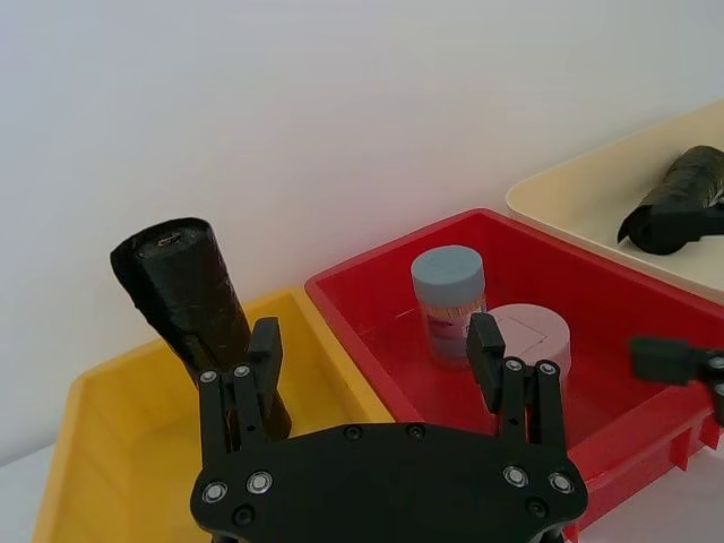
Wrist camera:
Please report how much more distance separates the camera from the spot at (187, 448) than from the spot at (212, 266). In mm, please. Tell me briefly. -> Estimated 86 millimeters.
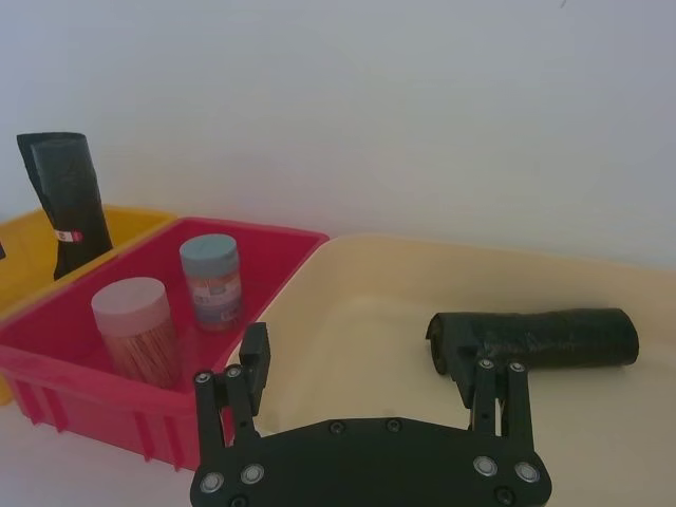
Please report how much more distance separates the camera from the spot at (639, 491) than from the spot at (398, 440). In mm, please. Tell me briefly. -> Estimated 139 millimeters.
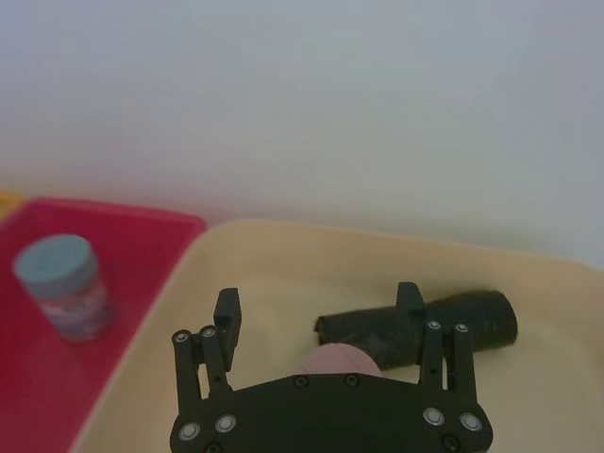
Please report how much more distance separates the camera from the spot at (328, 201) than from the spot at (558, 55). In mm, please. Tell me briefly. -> Estimated 104 millimeters.
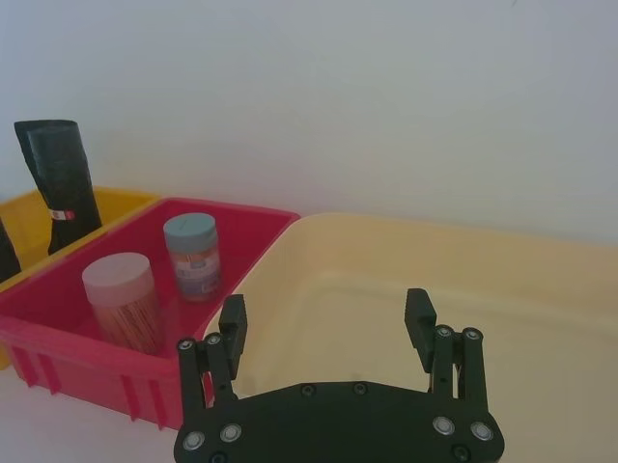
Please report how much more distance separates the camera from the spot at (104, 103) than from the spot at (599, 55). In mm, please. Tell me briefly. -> Estimated 179 millimeters.
